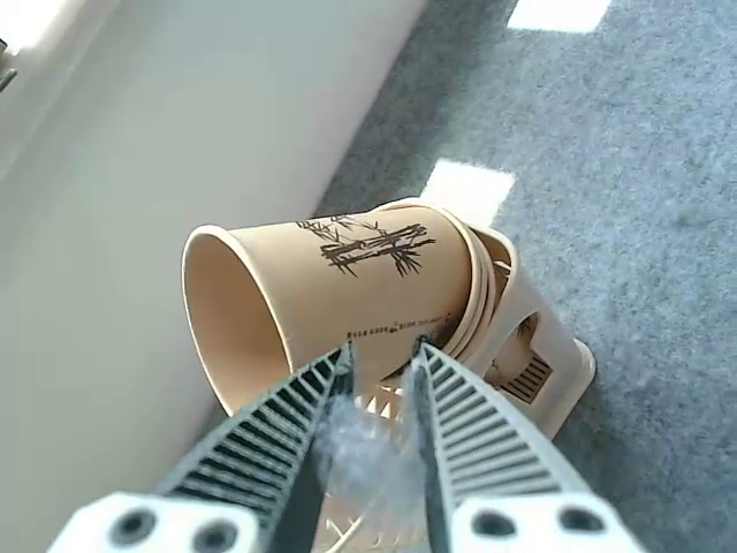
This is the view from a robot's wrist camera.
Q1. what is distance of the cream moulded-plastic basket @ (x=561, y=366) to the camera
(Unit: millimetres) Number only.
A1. 281

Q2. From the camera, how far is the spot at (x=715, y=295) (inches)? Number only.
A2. 12

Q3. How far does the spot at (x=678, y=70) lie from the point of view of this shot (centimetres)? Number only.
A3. 36

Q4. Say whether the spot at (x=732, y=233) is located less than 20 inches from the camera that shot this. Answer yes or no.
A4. yes

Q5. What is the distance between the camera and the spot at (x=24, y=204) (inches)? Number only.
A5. 13

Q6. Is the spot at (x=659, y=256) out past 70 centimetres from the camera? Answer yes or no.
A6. no

